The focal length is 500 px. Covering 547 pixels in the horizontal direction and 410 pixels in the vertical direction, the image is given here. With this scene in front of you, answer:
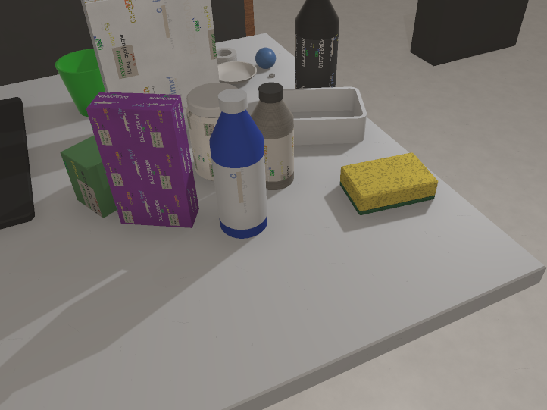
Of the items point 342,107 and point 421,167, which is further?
point 342,107

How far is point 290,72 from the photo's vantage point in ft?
3.11

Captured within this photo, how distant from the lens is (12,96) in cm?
90.3

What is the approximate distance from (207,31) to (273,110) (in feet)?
0.64

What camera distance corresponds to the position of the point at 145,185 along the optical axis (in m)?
0.59

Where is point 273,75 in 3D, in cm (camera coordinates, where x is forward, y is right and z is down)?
(92.8, 0.1, -24.2)

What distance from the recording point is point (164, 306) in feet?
1.75

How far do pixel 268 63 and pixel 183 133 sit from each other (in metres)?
0.43

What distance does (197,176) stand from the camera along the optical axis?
70.4 cm

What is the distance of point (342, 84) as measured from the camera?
105.72 inches

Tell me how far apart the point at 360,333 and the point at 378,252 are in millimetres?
117

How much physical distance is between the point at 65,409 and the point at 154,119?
289 mm

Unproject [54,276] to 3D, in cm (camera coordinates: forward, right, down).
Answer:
(56.9, -24.8, 8.1)

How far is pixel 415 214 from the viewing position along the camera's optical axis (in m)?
0.63

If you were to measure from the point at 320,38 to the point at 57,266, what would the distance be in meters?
0.50

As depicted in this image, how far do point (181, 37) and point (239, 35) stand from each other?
0.57 m

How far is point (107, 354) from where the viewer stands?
49.0 centimetres

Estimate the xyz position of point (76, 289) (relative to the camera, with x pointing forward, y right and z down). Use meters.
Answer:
(0.554, -0.216, 0.093)

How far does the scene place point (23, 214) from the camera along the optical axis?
63.5 centimetres
